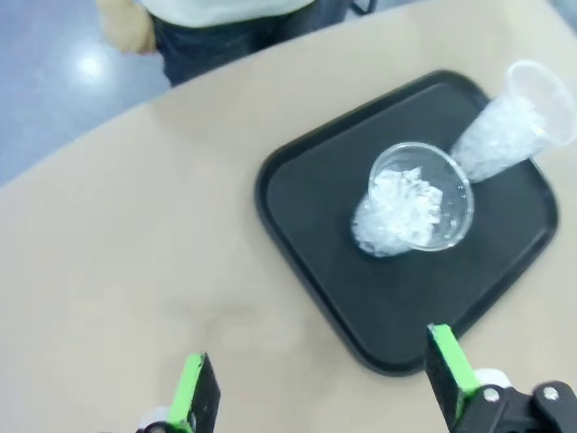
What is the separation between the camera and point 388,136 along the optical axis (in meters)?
0.433

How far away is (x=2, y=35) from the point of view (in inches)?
56.19

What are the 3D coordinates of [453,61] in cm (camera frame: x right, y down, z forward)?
(23.0, -22.2, 49.1)

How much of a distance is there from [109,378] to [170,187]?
0.196 m

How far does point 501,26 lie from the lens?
0.539 m

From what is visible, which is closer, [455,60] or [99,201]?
[99,201]

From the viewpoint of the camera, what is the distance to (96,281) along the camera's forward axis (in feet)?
1.133

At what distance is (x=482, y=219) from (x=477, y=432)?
0.391 metres

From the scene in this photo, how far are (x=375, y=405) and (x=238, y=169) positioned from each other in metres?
0.274

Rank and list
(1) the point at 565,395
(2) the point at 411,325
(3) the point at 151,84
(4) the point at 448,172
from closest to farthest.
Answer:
(1) the point at 565,395, (4) the point at 448,172, (2) the point at 411,325, (3) the point at 151,84

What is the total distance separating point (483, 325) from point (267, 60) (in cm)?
39.6

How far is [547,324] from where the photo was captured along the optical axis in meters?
0.397

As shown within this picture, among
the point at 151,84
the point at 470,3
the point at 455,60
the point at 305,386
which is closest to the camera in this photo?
the point at 305,386

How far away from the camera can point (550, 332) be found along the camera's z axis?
39.5 cm

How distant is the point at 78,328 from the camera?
329 mm

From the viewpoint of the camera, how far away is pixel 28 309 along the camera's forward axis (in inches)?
12.82

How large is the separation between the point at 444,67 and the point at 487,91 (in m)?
0.072

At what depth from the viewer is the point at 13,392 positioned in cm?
29.7

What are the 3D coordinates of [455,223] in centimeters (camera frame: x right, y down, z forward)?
(13.9, 0.6, 30.6)

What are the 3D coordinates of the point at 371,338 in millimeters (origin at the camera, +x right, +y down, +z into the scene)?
(81, 119, 365)

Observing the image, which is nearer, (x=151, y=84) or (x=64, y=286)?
(x=64, y=286)

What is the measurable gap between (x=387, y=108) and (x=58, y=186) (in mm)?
381

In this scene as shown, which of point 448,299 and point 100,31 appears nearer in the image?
point 448,299
